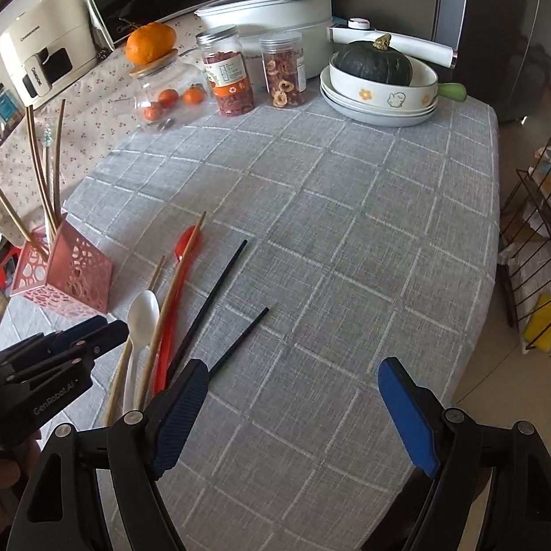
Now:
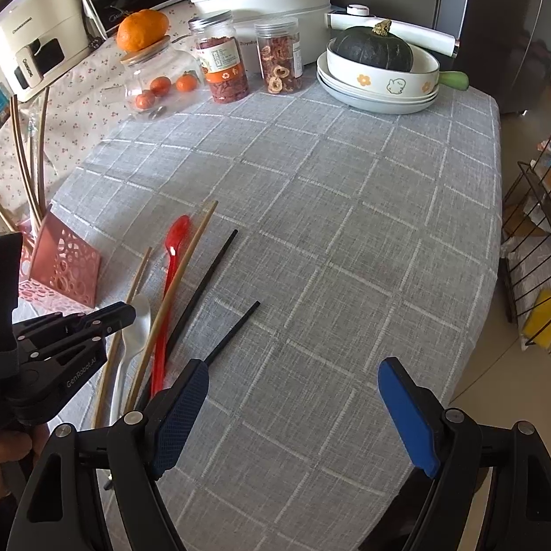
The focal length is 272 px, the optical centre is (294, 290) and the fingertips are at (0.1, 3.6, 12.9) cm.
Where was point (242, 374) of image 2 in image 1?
[251, 375]
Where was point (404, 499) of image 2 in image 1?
[406, 499]
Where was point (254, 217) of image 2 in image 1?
[263, 227]
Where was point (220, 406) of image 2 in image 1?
[231, 406]
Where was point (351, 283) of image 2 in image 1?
[354, 290]
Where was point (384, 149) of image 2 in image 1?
[385, 161]
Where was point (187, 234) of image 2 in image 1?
[198, 243]
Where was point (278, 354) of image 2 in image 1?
[286, 357]
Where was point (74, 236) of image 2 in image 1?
[88, 244]
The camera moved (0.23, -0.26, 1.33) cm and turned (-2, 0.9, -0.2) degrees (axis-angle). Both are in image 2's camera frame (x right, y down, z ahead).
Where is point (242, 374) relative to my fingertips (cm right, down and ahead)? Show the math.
Same point in image 1: (251, 375)
Lens distortion: small
Corrected for the turn = (251, 375) rotated by (2, -0.9, 0.2) degrees = (247, 365)
Shift in y = 365 - 374 = -9 px, too small to triangulate
Depth by eye ≈ 20.0 cm
Right of the camera ≈ -4.1 cm
Down from the camera ≈ 6.4 cm
From the fingertips = (right, down, depth) - fingertips = (-4.1, 6.4, 20.0) - (0.1, 3.6, 12.9) = (-4.2, 2.8, 7.1) cm
Between the fingers? no
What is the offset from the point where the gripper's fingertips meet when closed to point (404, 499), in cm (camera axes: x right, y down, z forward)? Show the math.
Same point in image 1: (406, 499)
Lens distortion: too large to triangulate
Depth by eye ≈ 15.3 cm
Right of the camera ≈ 8.6 cm
Down from the camera ≈ 16.3 cm
From the fingertips = (right, down, depth) - fingertips = (8.6, 16.3, 15.3) - (0.1, 3.6, 12.9) = (8.5, 12.7, 2.4) cm
Between the fingers? no
